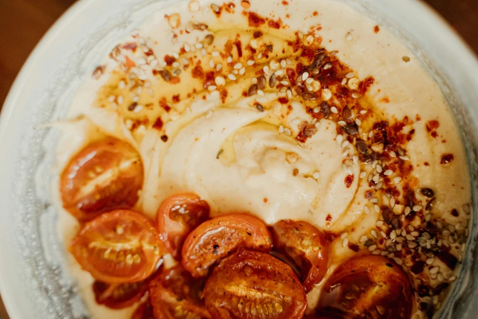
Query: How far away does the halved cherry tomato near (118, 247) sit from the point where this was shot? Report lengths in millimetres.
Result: 140 mm
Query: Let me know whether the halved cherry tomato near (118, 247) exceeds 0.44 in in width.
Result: yes
